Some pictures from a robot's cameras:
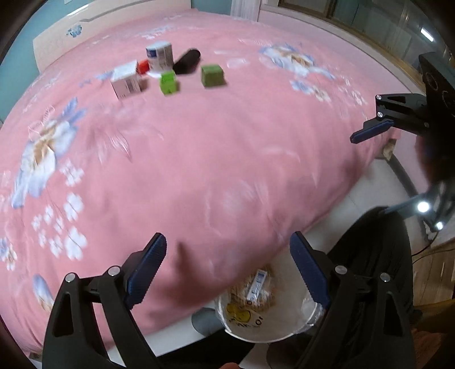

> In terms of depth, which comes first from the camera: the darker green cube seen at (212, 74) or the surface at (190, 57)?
the darker green cube seen at (212, 74)
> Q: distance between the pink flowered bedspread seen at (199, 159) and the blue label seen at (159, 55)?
about 23.7 cm
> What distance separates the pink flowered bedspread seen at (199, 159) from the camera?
about 16.0 cm
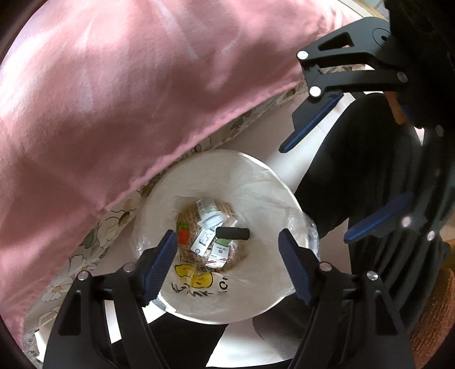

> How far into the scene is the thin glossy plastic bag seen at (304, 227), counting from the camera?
about 23.1 cm
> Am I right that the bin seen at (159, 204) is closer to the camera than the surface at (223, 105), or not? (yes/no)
no
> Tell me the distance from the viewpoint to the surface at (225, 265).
about 42.4 cm
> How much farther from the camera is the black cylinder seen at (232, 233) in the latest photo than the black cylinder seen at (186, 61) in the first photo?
19.4 cm
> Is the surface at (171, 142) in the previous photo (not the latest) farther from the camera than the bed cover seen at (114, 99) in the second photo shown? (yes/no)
yes
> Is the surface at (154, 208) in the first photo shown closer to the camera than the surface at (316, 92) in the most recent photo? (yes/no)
no
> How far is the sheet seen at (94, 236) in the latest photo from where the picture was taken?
about 13.2 cm
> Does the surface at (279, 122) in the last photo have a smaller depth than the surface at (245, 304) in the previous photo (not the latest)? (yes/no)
no
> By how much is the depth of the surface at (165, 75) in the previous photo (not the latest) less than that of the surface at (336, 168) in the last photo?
3.6 cm
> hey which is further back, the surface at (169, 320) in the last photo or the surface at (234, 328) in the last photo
the surface at (234, 328) in the last photo
